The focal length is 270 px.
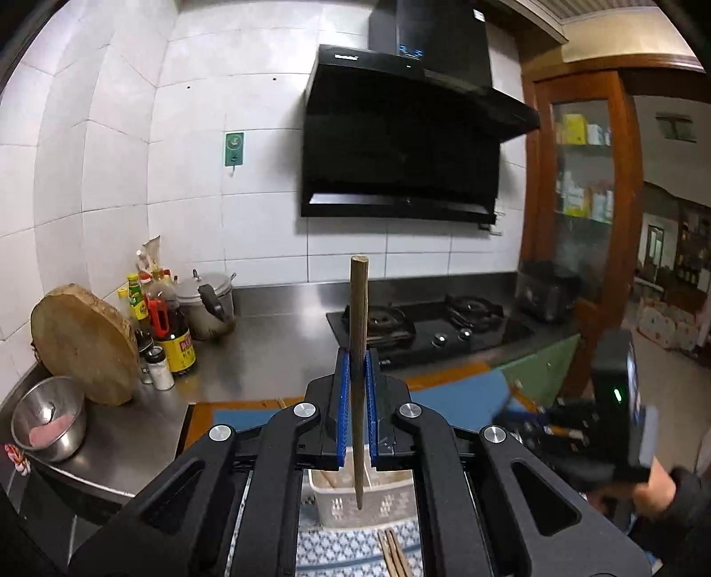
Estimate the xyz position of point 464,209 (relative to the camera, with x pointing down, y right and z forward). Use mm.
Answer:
(-347, 471, 1125)

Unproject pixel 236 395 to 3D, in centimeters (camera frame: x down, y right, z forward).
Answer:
(26.5, -29.8, 58.6)

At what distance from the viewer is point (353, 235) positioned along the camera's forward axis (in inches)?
42.65

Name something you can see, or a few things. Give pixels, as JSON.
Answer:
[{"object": "caddy", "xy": [365, 502]}]

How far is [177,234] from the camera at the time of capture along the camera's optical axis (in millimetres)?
871

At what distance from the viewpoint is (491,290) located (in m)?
1.345

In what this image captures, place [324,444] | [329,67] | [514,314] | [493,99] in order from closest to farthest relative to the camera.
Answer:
[324,444]
[329,67]
[493,99]
[514,314]

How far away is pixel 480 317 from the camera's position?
102.6cm

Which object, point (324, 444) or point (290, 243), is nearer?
point (324, 444)

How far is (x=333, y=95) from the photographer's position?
0.718m

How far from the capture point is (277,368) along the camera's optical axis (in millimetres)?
715

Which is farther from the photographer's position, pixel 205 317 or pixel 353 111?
pixel 353 111

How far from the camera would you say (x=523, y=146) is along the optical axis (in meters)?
1.187

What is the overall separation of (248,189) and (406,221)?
651 mm

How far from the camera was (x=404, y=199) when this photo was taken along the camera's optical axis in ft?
3.413

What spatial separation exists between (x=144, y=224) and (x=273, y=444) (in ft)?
3.621

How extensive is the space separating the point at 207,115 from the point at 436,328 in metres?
1.195

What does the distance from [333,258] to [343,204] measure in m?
0.226
